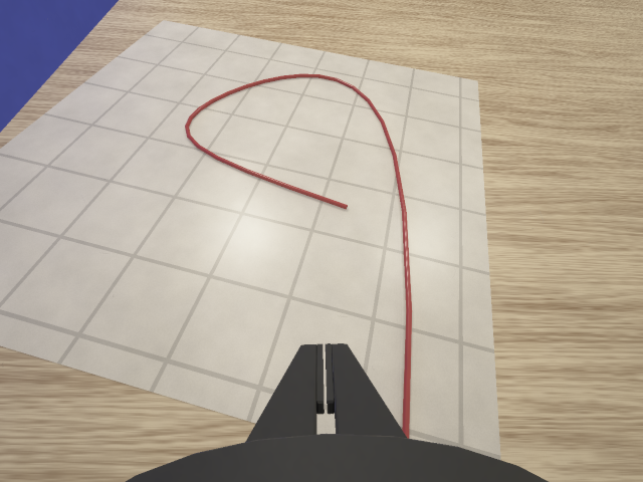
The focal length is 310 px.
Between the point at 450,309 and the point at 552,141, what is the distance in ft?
0.822

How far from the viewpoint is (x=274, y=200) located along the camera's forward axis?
261 millimetres

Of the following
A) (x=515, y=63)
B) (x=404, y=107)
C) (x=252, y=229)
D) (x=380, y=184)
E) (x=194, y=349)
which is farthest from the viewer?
(x=515, y=63)

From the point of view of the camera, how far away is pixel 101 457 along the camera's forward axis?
160 millimetres

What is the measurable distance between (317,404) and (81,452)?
0.539ft

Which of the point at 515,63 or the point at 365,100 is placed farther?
the point at 515,63

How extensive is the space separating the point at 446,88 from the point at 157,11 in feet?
1.373

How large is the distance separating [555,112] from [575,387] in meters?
0.317

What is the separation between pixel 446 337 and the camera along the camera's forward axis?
20.5cm

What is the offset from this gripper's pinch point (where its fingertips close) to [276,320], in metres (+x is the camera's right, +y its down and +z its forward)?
(-0.031, 0.018, 0.104)

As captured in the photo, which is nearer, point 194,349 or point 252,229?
point 194,349

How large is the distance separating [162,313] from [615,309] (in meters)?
0.322

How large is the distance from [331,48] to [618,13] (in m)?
0.554

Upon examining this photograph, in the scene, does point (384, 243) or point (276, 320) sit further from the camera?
point (384, 243)

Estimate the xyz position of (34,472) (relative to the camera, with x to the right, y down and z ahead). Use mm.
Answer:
(-145, 117, 155)

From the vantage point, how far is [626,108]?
0.376 metres

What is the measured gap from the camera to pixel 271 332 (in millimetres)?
200

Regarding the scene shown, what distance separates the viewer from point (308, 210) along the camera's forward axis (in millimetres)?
257

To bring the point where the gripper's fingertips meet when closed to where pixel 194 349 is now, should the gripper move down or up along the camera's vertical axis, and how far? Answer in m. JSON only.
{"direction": "down", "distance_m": 0.033}

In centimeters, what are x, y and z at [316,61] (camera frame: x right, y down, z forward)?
(-0.6, -22.8, 38.9)

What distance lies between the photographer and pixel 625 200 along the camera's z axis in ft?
0.947

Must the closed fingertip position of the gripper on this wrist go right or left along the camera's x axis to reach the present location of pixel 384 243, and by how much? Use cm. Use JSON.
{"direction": "right", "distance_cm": 4.9}

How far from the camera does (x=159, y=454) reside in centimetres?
16.2

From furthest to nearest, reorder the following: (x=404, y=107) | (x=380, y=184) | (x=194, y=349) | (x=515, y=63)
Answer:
(x=515, y=63) → (x=404, y=107) → (x=380, y=184) → (x=194, y=349)

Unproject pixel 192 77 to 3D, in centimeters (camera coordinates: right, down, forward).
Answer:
(-14.9, -18.8, 35.3)

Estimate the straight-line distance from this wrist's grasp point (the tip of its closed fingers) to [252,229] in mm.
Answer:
160

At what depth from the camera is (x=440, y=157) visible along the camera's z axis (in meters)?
0.305
